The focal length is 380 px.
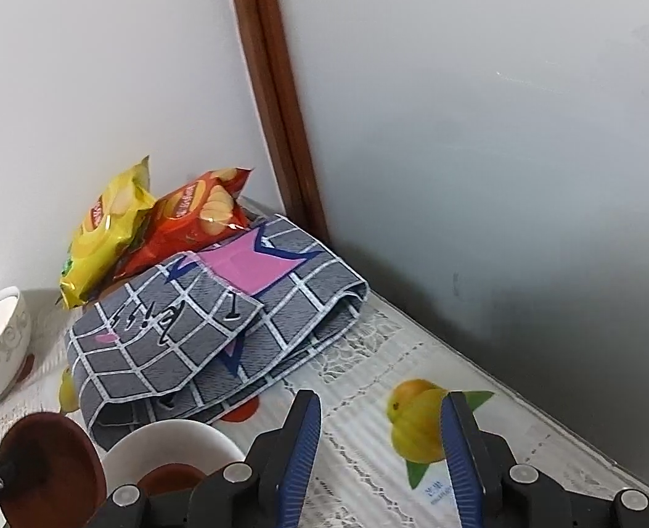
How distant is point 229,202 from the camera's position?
41.1 centimetres

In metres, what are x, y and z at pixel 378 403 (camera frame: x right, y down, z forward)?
(0.036, 0.097, 0.249)

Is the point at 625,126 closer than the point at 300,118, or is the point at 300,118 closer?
the point at 625,126

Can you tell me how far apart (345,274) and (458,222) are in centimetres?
16.8

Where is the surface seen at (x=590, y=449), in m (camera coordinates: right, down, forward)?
(0.170, 0.118, 0.178)

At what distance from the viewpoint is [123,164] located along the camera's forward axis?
48.9 cm

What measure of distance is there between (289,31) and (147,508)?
21.84 inches

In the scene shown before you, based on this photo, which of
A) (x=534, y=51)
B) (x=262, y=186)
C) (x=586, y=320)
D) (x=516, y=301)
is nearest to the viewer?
(x=534, y=51)

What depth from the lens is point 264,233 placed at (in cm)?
38.1

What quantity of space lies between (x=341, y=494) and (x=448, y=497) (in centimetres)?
6.6

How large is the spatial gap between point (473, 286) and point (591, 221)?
18.4 centimetres

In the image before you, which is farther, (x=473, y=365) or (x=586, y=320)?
(x=586, y=320)

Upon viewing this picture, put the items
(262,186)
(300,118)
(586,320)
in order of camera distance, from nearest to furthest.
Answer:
(586,320) → (300,118) → (262,186)

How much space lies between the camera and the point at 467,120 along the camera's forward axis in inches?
12.24

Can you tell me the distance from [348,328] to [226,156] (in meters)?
0.406

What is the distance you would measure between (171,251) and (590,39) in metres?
0.448

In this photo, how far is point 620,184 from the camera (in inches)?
8.18

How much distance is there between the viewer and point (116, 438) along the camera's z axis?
23.1cm

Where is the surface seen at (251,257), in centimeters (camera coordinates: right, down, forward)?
(-6.9, -0.7, 35.2)

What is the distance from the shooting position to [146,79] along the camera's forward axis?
1.495ft

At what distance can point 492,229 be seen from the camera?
1.145 ft

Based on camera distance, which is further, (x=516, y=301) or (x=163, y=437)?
(x=516, y=301)

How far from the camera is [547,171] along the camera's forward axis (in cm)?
26.4
